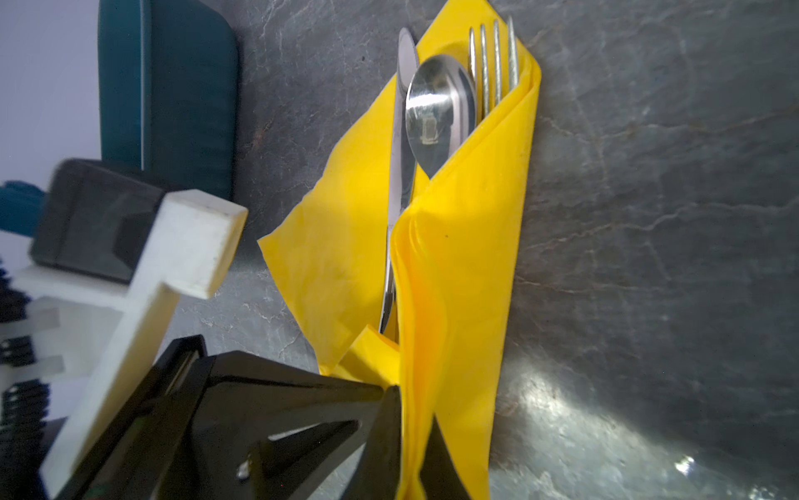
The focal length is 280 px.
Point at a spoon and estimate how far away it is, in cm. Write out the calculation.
Location: (442, 101)
Endpoints: (405, 116), (476, 116)
Span in the image = 476 - 405 = 71 px
Real span ~ 3.1 cm
Depth = focal length * real span / span in the image = 280 * 3.1 / 71 = 12.2 cm
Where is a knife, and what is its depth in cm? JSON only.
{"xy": [403, 162], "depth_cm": 14.1}
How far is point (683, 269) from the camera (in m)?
0.088
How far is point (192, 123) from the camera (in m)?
0.217
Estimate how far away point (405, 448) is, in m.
0.066
